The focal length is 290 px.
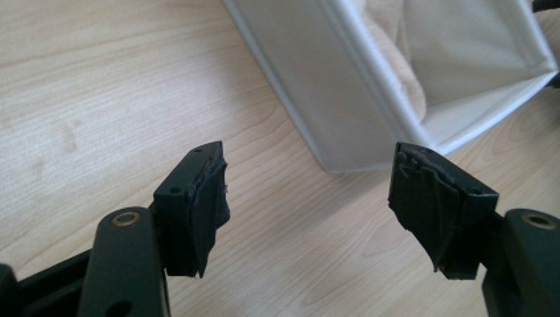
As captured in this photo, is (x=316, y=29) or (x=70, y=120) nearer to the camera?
(x=316, y=29)

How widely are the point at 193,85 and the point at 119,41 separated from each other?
0.05 m

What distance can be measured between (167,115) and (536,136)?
37.7 centimetres

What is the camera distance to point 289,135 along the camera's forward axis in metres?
0.21

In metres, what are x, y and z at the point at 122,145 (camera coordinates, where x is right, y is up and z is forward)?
(-0.096, 0.007, 0.174)

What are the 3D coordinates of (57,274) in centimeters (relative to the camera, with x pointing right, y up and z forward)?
(-4.8, -2.5, 6.1)

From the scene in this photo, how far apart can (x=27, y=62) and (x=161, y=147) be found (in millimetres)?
86

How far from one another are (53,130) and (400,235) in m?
0.25

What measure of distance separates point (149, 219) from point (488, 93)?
20.0cm

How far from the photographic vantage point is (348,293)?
213 mm

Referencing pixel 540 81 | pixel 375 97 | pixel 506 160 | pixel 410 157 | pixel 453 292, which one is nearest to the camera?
pixel 410 157

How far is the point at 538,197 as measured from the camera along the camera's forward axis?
0.30 metres

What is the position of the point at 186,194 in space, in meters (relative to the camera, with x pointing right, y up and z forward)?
(-0.023, -0.009, 0.071)

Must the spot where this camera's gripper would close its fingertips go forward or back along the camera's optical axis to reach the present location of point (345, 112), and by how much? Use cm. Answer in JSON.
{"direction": "forward", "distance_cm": 4.5}

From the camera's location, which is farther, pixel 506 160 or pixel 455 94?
pixel 506 160

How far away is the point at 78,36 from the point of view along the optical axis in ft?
0.56

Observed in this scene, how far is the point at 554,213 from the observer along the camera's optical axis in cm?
30.3

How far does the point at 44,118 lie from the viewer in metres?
0.16

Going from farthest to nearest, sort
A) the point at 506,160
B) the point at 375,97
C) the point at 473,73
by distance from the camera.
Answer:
the point at 506,160, the point at 473,73, the point at 375,97

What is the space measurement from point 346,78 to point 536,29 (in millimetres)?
107

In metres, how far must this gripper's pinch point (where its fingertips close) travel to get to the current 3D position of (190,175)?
0.05

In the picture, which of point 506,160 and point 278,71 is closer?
point 278,71

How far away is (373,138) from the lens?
14.9 cm

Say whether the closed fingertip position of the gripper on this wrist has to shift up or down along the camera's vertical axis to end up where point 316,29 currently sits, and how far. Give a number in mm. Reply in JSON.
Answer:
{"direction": "up", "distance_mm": 70}

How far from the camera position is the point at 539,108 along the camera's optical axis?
0.32 meters

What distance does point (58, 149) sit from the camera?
0.16 meters

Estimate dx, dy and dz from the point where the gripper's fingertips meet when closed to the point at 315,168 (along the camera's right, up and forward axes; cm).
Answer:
(1.7, -0.1, 10.3)
